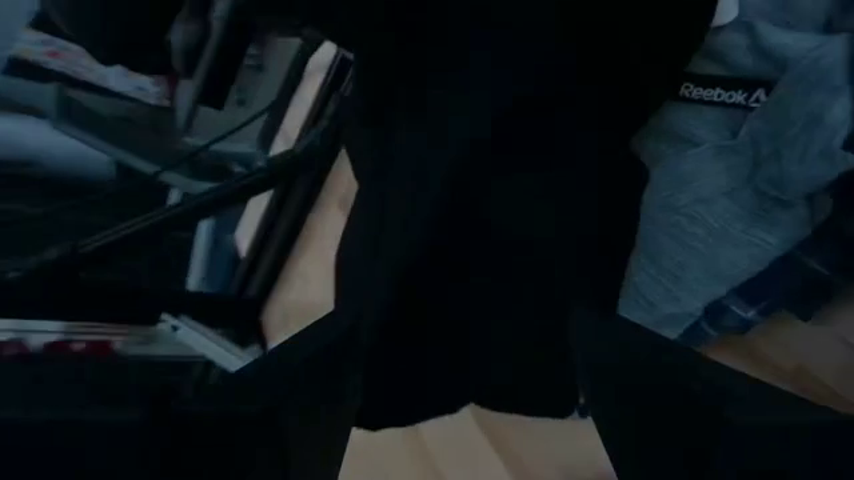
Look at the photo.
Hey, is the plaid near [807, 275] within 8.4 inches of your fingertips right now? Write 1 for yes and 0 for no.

1

